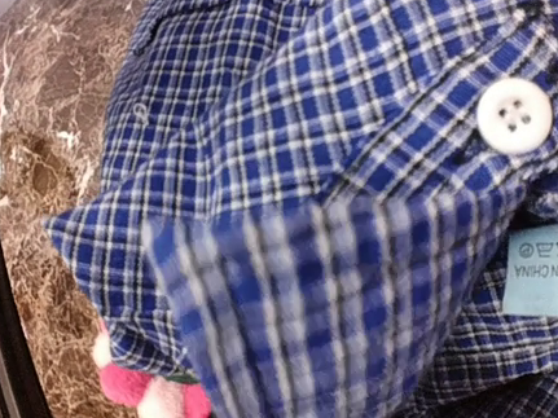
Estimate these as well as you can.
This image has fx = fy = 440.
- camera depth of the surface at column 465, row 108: 6.6 cm
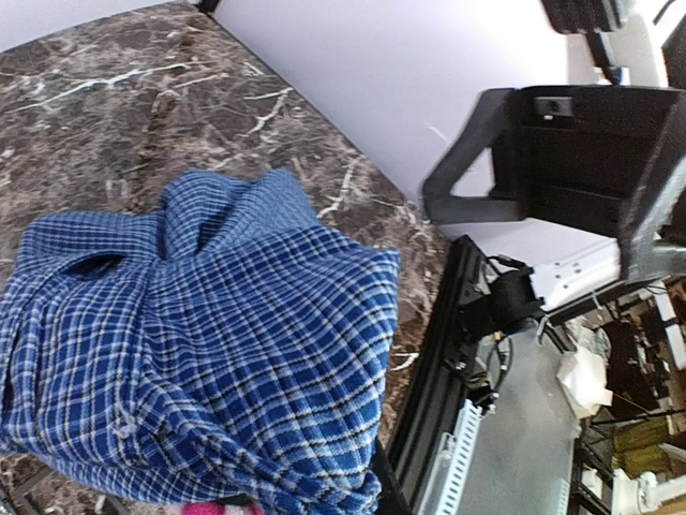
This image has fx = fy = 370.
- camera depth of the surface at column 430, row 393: 47.2 cm
